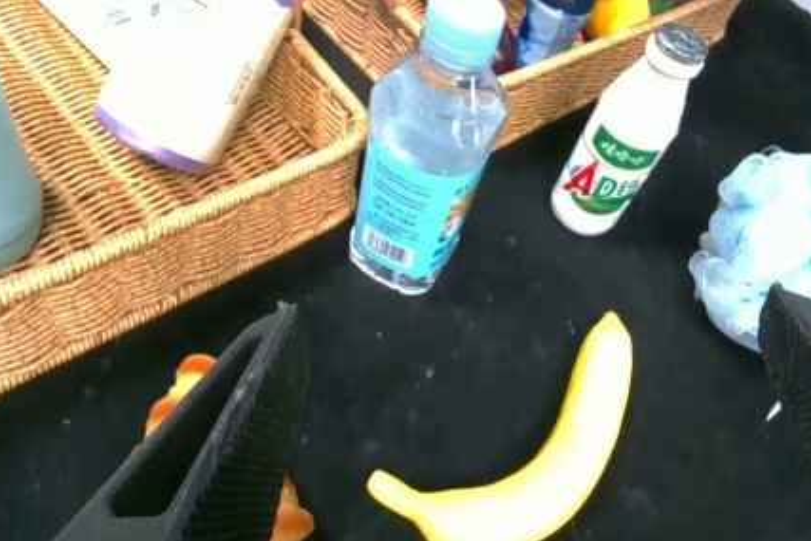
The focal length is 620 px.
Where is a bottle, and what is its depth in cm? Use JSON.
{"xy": [439, 101], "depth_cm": 27.0}
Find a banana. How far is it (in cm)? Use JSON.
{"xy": [485, 521], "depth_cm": 29.1}
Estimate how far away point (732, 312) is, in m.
0.39
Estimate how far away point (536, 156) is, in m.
0.46
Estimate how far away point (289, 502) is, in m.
0.27
